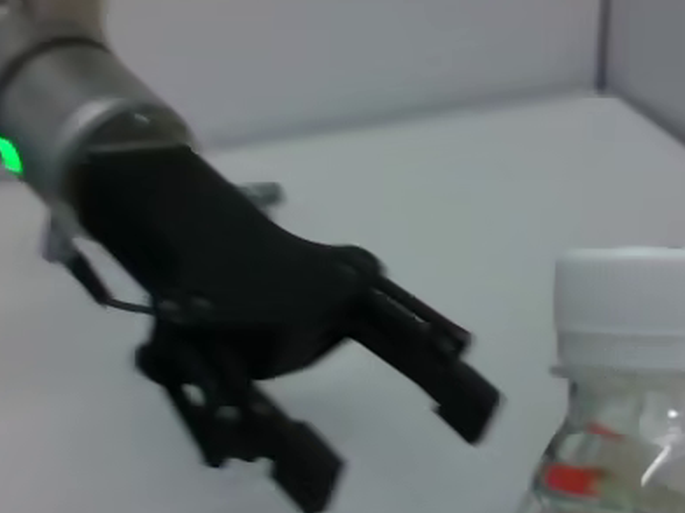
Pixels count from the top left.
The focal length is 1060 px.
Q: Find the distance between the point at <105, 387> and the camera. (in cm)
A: Approx. 56.7 centimeters
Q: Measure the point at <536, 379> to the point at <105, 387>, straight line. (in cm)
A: Approx. 22.9 centimeters
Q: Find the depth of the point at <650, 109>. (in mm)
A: Approx. 836 millimeters
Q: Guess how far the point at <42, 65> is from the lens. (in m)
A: Approx. 0.371 meters
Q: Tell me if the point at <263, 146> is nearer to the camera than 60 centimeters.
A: No
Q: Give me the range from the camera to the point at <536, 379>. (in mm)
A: Approx. 555 millimeters
